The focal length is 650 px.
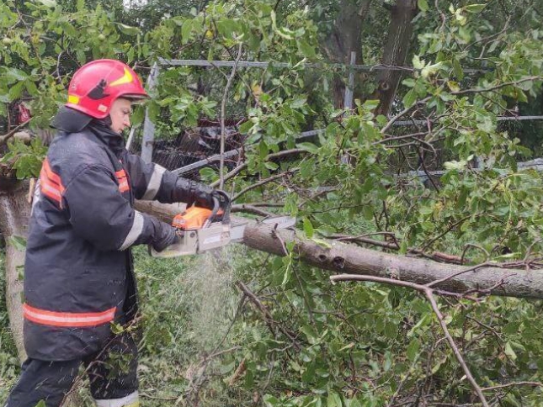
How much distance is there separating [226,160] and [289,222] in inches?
48.9

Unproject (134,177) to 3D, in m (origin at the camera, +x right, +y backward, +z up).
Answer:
(-0.60, -2.85, 0.11)

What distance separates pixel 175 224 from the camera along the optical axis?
270 cm

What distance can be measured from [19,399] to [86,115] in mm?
1195

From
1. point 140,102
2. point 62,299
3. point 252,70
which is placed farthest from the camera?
point 252,70

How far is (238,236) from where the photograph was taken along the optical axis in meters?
2.56

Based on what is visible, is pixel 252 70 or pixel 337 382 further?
pixel 252 70

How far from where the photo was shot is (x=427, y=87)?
2.85m

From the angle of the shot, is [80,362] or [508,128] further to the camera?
[508,128]

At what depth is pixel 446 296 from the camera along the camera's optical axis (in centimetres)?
224

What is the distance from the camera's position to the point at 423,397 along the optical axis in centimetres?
256

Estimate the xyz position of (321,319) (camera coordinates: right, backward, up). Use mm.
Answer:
(214, -2778, -501)

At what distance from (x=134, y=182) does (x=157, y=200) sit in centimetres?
18

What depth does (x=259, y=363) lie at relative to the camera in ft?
9.15

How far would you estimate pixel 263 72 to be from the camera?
391cm

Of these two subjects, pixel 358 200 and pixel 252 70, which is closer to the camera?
pixel 358 200

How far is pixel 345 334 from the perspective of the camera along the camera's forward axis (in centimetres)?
286

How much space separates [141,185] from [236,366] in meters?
0.93

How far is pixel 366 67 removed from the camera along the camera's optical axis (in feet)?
20.0

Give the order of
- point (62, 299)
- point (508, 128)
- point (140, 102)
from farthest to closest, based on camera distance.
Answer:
point (508, 128), point (140, 102), point (62, 299)

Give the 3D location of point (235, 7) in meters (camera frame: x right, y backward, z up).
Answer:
(-0.17, -3.07, 0.93)

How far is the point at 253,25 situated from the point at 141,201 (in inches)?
42.7

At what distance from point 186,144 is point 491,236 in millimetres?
3439
